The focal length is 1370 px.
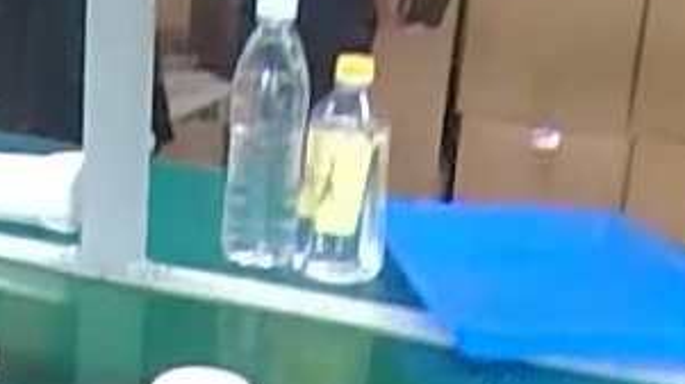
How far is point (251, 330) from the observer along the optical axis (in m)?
1.080

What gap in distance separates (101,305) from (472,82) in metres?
1.619

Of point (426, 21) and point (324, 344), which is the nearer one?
point (324, 344)

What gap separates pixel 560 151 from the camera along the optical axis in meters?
2.732

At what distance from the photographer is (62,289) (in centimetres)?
117.6

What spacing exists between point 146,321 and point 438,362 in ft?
0.777

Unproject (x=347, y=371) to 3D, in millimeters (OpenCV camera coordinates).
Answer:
(4, 142, 1077)

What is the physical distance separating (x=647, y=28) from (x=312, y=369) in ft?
5.563

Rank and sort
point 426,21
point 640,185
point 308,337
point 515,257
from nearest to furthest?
point 308,337, point 515,257, point 426,21, point 640,185

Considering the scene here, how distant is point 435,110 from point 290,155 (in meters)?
1.415

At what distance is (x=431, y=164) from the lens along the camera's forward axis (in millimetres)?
2671

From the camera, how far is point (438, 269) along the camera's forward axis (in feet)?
3.955

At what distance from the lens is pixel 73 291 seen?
3.801 ft

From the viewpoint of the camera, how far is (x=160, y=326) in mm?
1086

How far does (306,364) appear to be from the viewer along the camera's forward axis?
3.583 ft

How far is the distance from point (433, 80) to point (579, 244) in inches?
49.99

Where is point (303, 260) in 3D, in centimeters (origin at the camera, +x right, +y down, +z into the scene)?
(-3.3, 5.7, 115.0)

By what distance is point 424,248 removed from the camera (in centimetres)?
120.7

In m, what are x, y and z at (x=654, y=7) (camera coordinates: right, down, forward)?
(0.582, -0.344, 2.598)

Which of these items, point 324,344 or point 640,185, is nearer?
point 324,344

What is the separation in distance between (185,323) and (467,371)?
0.753ft

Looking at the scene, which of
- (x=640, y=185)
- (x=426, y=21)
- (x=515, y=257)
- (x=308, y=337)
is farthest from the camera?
(x=640, y=185)
